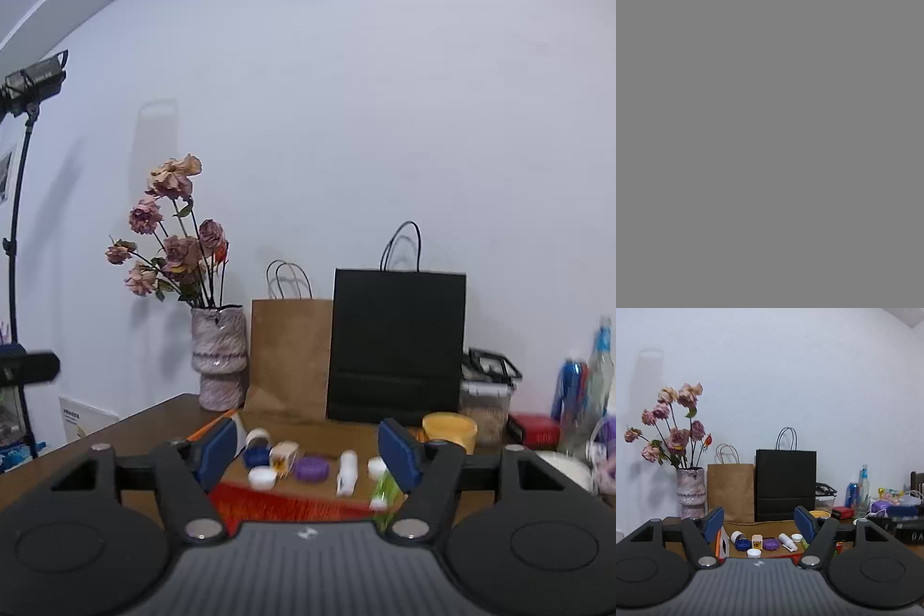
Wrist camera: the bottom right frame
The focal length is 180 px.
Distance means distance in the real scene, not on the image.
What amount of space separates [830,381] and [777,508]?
724 mm

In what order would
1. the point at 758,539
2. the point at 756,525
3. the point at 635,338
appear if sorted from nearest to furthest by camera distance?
the point at 758,539
the point at 756,525
the point at 635,338

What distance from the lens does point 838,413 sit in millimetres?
883

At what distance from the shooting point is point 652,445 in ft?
1.816

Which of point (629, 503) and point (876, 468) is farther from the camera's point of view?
point (876, 468)

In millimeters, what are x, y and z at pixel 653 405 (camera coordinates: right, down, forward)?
(-591, -294, 727)

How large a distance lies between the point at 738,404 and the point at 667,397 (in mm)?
348

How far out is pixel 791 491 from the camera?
741mm

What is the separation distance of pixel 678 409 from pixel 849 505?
1.015 m

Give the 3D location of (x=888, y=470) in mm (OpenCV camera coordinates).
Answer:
(770, 51, 962)

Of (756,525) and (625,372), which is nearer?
(756,525)

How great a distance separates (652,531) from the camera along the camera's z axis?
7.8 centimetres

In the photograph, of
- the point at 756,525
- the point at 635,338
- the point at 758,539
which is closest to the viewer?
the point at 758,539

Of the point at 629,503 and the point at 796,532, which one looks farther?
the point at 629,503

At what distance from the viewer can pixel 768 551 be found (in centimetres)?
51.2

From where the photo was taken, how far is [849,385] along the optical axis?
890 mm

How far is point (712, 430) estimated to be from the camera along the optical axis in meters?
0.785

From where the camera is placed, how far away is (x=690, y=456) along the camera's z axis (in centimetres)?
76.8

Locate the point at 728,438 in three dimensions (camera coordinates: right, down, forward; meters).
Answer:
(-0.191, -0.107, 0.800)

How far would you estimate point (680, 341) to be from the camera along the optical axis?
2.377ft

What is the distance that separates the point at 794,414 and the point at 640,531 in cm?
84.3

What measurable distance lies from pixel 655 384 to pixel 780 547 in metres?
0.960

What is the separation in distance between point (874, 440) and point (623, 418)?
1.445 m
